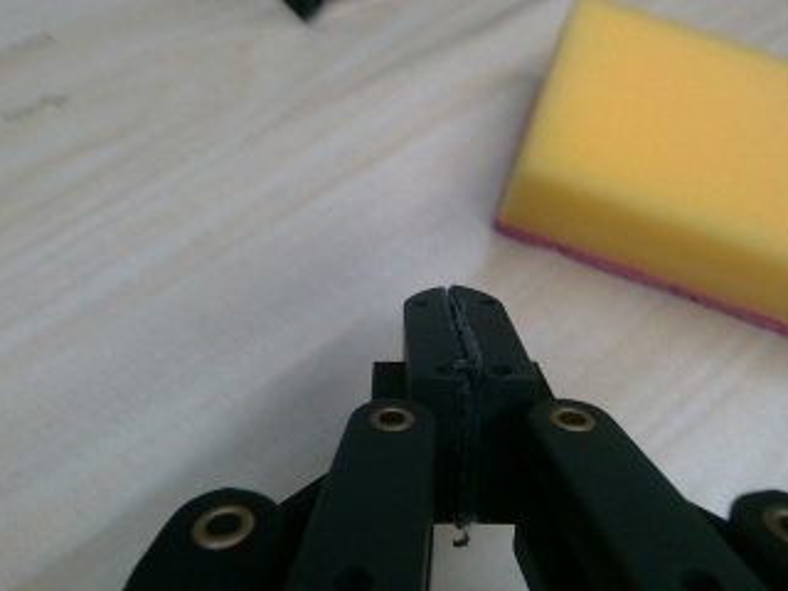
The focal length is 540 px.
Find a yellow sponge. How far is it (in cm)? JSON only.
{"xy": [730, 185], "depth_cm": 13.1}
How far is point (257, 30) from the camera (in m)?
0.178
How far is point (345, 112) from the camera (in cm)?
16.7
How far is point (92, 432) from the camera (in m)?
0.123
